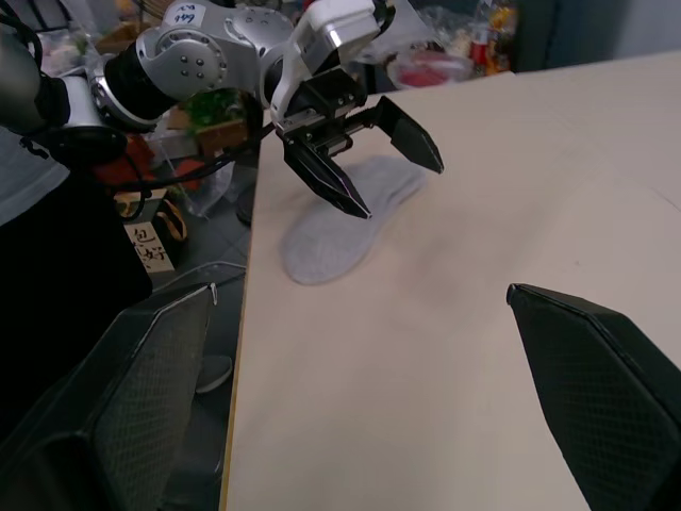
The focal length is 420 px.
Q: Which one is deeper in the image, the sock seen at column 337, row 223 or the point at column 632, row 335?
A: Farther: the sock seen at column 337, row 223
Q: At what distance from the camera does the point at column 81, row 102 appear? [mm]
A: Roughly 336 mm.
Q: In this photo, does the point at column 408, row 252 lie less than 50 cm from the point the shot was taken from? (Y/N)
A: Y.
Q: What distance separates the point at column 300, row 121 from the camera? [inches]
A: Somewhere near 11.9 in.
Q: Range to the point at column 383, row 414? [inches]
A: The point at column 383, row 414 sits about 9.6 in away.
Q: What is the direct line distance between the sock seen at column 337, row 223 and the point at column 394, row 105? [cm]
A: Roughly 12.3 cm.
